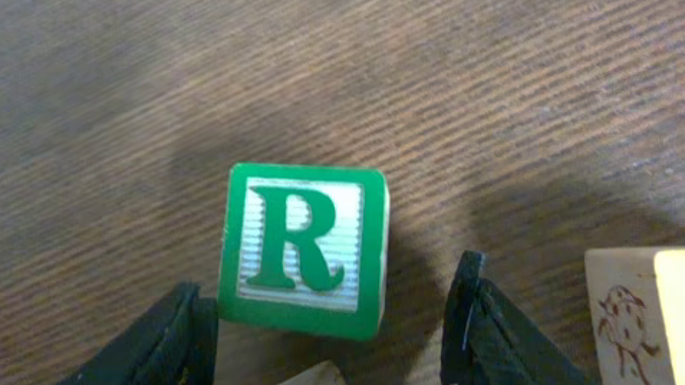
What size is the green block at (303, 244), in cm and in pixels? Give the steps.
Physical span ≈ 3.1 cm
Edge pixels: (299, 331), (308, 167)
Span in pixels = √((308 - 299)² + (331 - 167)²) = 164 px
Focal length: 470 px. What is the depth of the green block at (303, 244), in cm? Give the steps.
Depth = focal length · physical span / span in pixels = 470 · 3.1 / 164 = 8.9 cm
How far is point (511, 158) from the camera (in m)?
0.11
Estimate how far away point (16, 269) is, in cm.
13.3
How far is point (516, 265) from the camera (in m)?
0.11
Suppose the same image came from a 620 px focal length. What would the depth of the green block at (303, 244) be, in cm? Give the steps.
Depth = focal length · physical span / span in pixels = 620 · 3.1 / 164 = 11.7 cm
